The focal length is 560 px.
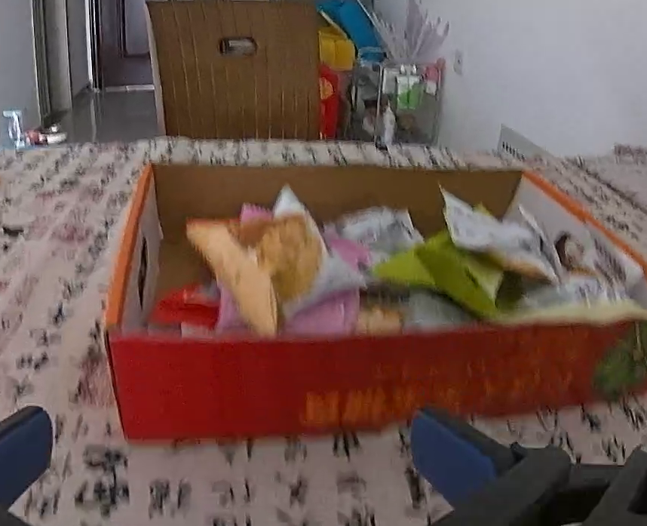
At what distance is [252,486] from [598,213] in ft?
1.761

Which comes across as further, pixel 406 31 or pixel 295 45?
pixel 406 31

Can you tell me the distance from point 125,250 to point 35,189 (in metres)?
0.329

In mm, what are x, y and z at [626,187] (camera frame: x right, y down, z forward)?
(417, -102, 686)

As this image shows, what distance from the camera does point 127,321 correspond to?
0.855 feet

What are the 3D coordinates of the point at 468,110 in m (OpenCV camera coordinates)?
(0.525, -0.533, 1.909)

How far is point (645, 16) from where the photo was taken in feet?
3.221

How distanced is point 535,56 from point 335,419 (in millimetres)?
1476

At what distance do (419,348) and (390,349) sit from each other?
0.047ft

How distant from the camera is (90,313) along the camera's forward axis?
353 mm

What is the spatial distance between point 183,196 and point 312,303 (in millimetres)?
212

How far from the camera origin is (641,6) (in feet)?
3.244

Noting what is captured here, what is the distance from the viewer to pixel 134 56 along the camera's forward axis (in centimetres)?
430.2

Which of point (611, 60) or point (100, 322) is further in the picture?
point (611, 60)

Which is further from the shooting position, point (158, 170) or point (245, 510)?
point (158, 170)

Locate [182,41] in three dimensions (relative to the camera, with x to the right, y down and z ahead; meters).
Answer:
(-0.288, -0.475, 1.113)

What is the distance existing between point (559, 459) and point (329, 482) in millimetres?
182

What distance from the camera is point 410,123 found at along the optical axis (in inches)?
84.60

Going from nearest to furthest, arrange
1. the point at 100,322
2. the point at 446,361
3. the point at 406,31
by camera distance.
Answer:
the point at 446,361 < the point at 100,322 < the point at 406,31

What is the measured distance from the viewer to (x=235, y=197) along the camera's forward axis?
1.456 feet

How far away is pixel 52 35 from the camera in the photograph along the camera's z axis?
10.929 ft

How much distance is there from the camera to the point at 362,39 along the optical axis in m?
2.599

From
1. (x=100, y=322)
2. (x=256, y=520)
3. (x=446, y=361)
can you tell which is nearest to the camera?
(x=256, y=520)
